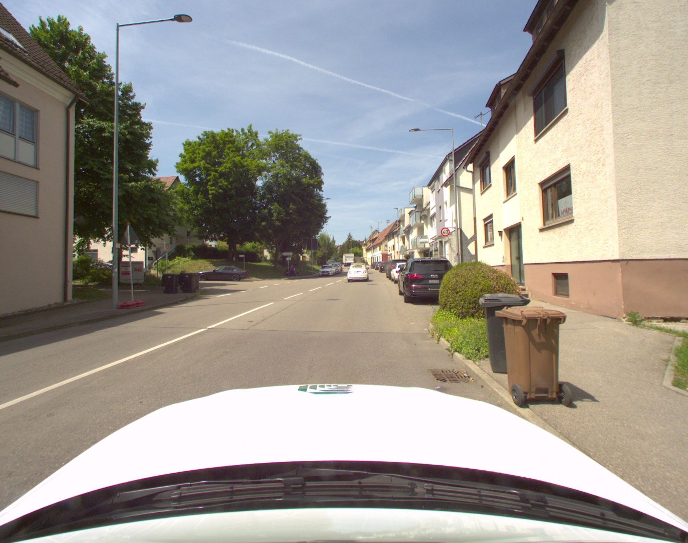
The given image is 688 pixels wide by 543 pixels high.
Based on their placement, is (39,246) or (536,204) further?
(39,246)

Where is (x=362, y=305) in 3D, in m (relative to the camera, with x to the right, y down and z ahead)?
(0.60, 1.18, 12.11)

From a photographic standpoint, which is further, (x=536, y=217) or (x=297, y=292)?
(x=297, y=292)

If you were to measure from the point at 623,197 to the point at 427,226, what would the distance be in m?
31.2

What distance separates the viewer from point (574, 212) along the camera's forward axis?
8526 mm

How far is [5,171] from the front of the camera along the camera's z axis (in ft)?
34.3

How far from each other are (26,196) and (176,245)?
28.7m

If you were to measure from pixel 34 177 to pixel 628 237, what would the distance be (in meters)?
17.8

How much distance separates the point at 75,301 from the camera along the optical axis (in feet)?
42.8

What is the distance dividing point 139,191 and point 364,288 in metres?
13.2

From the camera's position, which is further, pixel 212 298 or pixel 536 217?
pixel 212 298

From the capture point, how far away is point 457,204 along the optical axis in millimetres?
22674

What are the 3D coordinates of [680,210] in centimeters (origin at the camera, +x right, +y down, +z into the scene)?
(641, -118, 687)

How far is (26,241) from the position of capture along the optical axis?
11.2 metres

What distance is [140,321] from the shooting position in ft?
29.1

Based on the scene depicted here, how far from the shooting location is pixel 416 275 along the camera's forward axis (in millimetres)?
12139

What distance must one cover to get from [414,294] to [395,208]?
45.2 metres

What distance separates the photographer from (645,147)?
6894 mm

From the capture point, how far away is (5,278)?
34.5 feet

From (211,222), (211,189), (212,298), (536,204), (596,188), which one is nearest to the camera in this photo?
(596,188)

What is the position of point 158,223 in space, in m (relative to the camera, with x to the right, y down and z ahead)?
(-10.16, -2.61, 17.44)

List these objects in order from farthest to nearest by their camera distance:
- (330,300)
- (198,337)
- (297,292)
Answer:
(297,292) → (330,300) → (198,337)

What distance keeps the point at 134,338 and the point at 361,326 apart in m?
4.99
